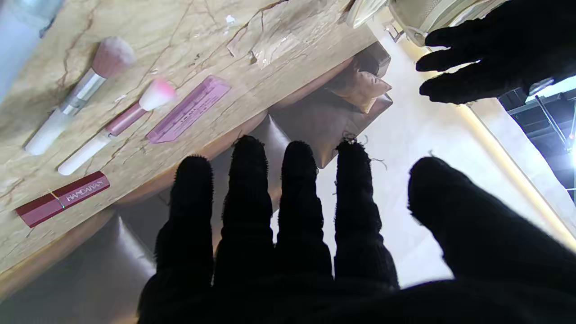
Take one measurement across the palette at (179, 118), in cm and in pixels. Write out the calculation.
Physical size ≈ 12.3 cm
Endpoints: (153, 143), (222, 79)
Size in the image = √((222 - 153)² + (143 - 79)²) = 94 px
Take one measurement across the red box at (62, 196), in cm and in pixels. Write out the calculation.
Physical size ≈ 2.4 cm
Endpoints: (58, 188), (68, 208)
Size in the image = √((68 - 58)² + (208 - 188)²) = 22 px
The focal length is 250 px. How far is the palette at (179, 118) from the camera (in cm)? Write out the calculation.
Depth = focal length · physical size / size in the image = 250 · 12.3 / 94 = 32.7 cm
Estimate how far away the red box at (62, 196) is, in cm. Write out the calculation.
Depth = focal length · physical size / size in the image = 250 · 2.4 / 22 = 27.3 cm
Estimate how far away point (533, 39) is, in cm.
20.1
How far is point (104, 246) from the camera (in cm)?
45.1
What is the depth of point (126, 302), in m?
0.43
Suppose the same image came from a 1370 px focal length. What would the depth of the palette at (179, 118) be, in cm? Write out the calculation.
Depth = focal length · physical size / size in the image = 1370 · 12.3 / 94 = 179.3 cm
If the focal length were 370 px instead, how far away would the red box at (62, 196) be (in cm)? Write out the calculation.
Depth = focal length · physical size / size in the image = 370 · 2.4 / 22 = 40.4 cm
